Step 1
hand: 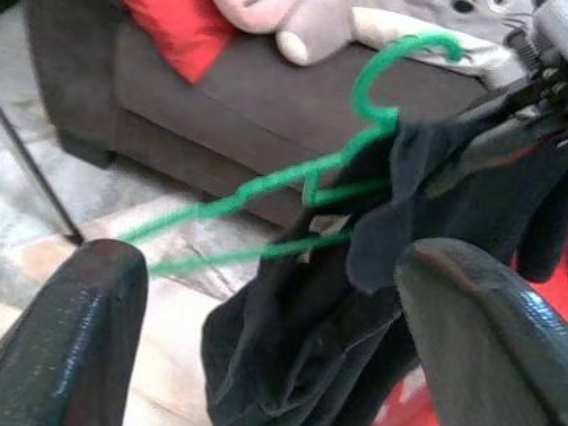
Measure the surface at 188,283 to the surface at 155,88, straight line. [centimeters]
38.0 centimeters
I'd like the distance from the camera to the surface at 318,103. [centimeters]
90.7 centimeters
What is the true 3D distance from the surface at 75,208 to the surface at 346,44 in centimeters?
63.8 centimeters
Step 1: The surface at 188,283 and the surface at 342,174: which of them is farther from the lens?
the surface at 188,283
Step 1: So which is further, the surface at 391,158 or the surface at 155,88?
the surface at 155,88
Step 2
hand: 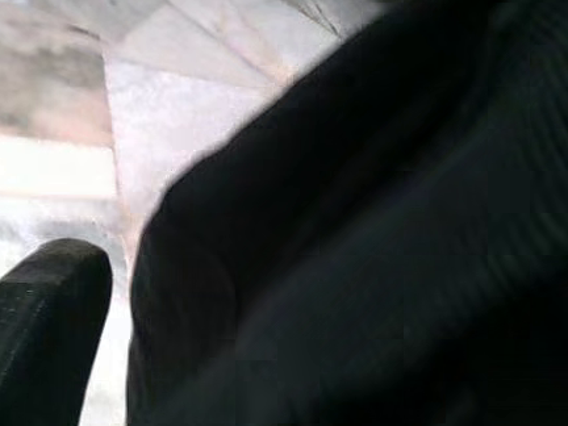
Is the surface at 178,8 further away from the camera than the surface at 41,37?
yes
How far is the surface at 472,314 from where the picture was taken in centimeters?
7.1 centimeters
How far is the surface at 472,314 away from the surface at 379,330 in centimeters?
1.2 centimeters
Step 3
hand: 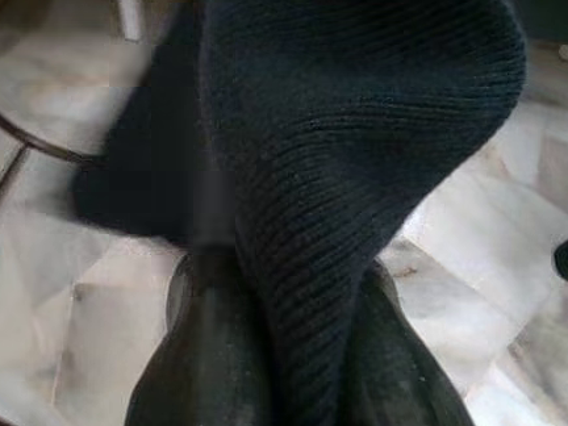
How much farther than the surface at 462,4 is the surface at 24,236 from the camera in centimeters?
79.8 centimeters
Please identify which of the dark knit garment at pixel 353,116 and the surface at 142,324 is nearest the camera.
the dark knit garment at pixel 353,116
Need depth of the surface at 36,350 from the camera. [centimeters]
76.1 centimeters
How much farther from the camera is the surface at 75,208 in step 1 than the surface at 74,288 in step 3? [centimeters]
27.6 centimeters
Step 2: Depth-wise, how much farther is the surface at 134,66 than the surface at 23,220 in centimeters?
24.7 centimeters
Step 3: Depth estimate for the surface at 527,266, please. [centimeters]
100.9 centimeters
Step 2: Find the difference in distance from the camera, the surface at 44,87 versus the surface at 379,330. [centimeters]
89.2 centimeters
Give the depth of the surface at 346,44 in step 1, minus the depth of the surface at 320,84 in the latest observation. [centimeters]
85.8 centimeters
